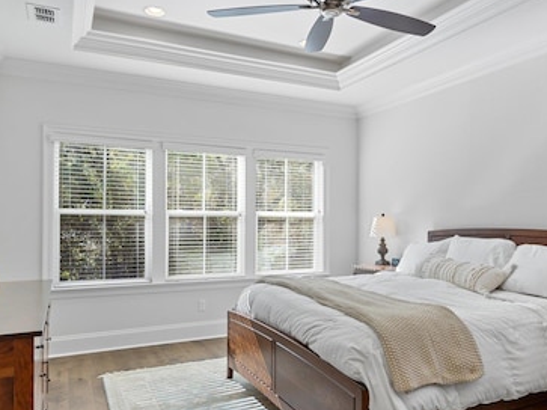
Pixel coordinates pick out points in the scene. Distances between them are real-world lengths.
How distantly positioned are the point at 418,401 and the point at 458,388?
26 cm

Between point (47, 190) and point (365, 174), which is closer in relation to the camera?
point (47, 190)

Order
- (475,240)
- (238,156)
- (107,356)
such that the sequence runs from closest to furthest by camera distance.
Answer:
(475,240) → (107,356) → (238,156)

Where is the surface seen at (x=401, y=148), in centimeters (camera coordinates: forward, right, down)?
(549, 148, -64)

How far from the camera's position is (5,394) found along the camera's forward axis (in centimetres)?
165

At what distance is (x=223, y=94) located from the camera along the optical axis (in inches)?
218

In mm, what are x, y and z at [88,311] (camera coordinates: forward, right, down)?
(4947, -1792, 1049)

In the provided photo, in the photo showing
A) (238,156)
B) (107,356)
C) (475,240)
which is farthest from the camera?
(238,156)

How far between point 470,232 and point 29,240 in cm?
413

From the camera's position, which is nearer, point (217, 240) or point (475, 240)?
point (475, 240)

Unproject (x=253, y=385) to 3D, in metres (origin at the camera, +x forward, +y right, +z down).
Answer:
(3.39, -0.13, 1.27)

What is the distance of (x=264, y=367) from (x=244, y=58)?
9.61ft

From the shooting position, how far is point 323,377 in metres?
2.40

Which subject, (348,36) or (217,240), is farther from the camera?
(217,240)

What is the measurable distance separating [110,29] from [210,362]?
3.03 metres

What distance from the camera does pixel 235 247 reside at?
5686 mm

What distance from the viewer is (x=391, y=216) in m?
5.63

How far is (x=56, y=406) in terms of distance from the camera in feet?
11.6

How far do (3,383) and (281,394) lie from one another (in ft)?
5.44

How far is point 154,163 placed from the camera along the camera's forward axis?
17.3ft

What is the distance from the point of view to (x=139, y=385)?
3875 millimetres

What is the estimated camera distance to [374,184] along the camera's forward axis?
19.7ft

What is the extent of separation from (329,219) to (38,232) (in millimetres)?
3191
